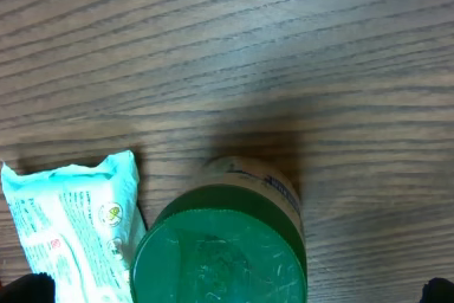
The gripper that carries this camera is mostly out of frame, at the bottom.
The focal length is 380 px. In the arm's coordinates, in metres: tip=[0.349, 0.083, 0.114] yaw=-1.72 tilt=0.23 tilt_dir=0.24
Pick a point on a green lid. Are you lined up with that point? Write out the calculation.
Green lid: at (220, 288)
Spot straight below the gripper: (248, 236)
Error right in the picture: about -0.009 m
Error up in the picture: about -0.019 m
Picture right, in the arm's axes = (cos(yaw), sin(yaw)) = (cos(-1.72), sin(-1.72)) = (-0.149, -0.989)
Picture up, in the arm's axes = (-sin(yaw), cos(yaw)) = (0.989, -0.149)
Move = error right * picture right + error up * picture up = -0.009 * (-0.149, -0.989) + (-0.019) * (0.989, -0.149) = (-0.017, 0.012) m
Goal = tip + move = (0.349, 0.083) + (-0.017, 0.012) = (0.332, 0.095) m
Distance to move = sqrt((-0.017)^2 + 0.012^2) = 0.021 m
Lined up (within 0.02 m)? 0.021 >= 0.02, so no
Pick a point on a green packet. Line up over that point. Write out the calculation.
Green packet: at (72, 202)
Spot straight below the gripper: (248, 236)
Error right in the picture: about -0.095 m
Error up in the picture: about -0.012 m, after correcting for the viewing angle (in raw pixels, the point is above the landing spot)
Picture right, in the arm's axes = (cos(yaw), sin(yaw)) = (cos(-1.72), sin(-1.72)) = (-0.149, -0.989)
Picture up, in the arm's axes = (-sin(yaw), cos(yaw)) = (0.989, -0.149)
Move = error right * picture right + error up * picture up = -0.095 * (-0.149, -0.989) + (-0.012) * (0.989, -0.149) = (0.002, 0.096) m
Goal = tip + move = (0.349, 0.083) + (0.002, 0.096) = (0.351, 0.179) m
Distance to move = sqrt(0.002^2 + 0.096^2) = 0.096 m
Lined up to begin with (within 0.02 m)? 0.096 >= 0.02, so no
